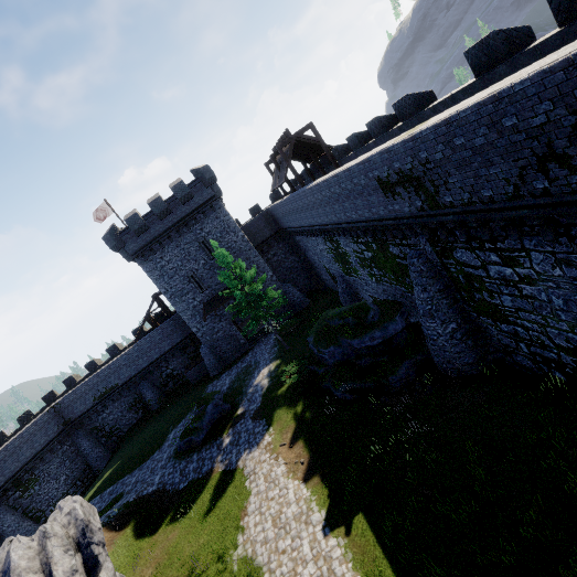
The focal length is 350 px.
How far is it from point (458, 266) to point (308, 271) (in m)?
26.6

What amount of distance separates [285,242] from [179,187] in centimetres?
1250

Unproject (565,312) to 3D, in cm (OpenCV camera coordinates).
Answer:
(778, 67, 1016)

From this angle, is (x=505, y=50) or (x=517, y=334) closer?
(x=505, y=50)

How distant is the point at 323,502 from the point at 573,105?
49.1 ft

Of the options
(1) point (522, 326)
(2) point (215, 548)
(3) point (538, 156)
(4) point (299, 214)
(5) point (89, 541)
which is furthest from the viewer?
(4) point (299, 214)

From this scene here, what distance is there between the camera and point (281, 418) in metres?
21.6

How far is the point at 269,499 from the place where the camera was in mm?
16398

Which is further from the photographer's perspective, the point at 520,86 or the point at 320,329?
the point at 320,329

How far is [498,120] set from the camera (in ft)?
24.1

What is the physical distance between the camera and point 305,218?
26214 millimetres

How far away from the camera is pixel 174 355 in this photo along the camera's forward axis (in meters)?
38.6

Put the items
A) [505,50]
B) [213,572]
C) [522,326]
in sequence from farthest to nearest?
[213,572]
[522,326]
[505,50]

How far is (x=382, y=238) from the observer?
698 inches

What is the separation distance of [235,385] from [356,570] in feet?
64.6

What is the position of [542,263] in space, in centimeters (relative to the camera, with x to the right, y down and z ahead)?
(680, -70, 965)

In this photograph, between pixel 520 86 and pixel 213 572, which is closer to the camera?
pixel 520 86

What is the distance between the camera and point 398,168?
11.5 m

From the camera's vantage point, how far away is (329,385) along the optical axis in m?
20.5

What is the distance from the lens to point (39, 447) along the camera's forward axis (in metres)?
34.6

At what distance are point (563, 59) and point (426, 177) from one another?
16.3 feet

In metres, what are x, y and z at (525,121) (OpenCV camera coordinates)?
(4.56, -3.22, 6.85)

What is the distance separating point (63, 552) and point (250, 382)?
17.1 m
